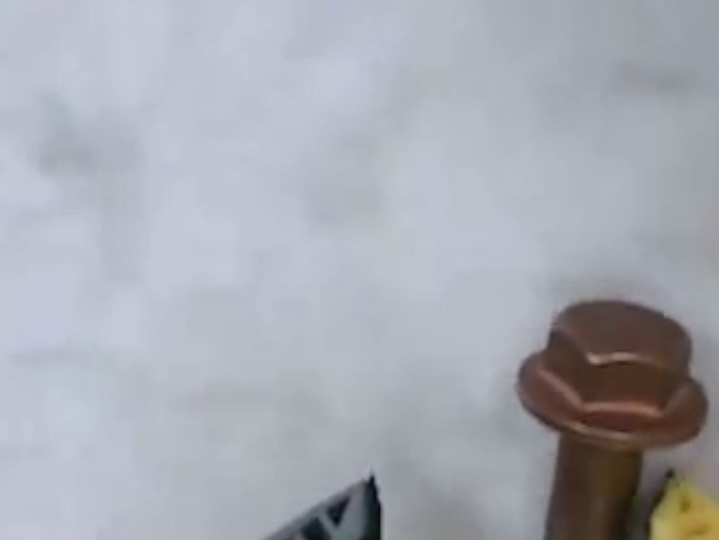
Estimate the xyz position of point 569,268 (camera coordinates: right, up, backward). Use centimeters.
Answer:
(2.7, 0.0, -12.8)

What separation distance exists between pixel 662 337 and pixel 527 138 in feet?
0.10

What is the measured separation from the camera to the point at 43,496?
164 mm

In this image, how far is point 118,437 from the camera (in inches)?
6.17

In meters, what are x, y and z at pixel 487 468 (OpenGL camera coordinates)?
(0.018, -0.028, -0.140)

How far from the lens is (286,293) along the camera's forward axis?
14.0 cm

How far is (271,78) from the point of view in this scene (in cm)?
13.3

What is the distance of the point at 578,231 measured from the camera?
12.6 cm

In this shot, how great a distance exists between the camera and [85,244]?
148mm

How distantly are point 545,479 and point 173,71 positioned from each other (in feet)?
0.24

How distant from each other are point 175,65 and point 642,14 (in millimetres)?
60

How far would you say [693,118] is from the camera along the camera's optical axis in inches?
4.62

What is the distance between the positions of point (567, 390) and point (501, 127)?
34 millimetres

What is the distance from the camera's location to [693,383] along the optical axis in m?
0.12

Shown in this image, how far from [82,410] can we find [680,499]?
0.296ft

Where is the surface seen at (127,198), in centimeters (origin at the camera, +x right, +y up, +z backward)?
(-3.2, 1.0, -14.4)

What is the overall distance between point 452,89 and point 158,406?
0.216 feet

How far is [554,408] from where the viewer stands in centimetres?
11.8
